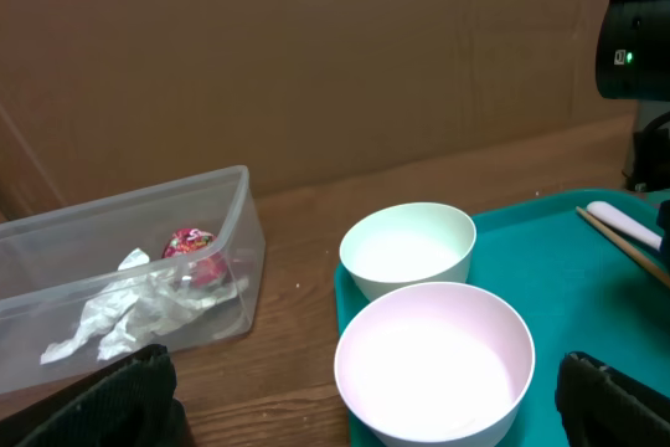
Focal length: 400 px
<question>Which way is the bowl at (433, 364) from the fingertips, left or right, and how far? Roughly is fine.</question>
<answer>Right by 0.05 metres</answer>
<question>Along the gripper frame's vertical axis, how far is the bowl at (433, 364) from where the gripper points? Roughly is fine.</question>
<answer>Down by 0.14 metres</answer>
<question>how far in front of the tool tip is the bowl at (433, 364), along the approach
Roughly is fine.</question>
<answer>0.14 metres</answer>
